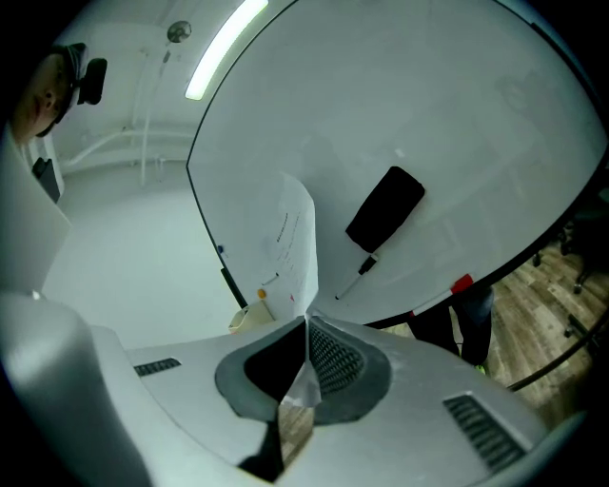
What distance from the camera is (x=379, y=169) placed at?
0.179 metres

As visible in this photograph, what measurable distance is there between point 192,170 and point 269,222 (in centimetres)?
55.9

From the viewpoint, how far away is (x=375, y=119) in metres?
0.158

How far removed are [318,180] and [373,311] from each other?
0.252 metres

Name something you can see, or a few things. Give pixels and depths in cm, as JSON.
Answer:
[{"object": "sheet", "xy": [296, 242], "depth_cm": 27.4}, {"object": "marker pen", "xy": [357, 281], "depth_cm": 23.8}]

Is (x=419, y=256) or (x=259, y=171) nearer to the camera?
(x=419, y=256)

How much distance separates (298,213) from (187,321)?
157.3 centimetres

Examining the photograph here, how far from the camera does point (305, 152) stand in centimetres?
22.5

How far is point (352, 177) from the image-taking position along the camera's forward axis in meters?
0.201

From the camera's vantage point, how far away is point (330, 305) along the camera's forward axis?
280 millimetres

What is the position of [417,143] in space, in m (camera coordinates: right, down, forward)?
(0.150, -0.135, 0.142)

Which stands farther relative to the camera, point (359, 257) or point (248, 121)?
point (248, 121)

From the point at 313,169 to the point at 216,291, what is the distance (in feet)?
5.425

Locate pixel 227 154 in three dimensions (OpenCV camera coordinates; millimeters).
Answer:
(-225, -257, 350)

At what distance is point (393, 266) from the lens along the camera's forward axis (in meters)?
0.201

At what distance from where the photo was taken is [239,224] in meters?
0.383

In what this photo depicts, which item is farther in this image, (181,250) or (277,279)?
(181,250)

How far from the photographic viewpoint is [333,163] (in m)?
0.209
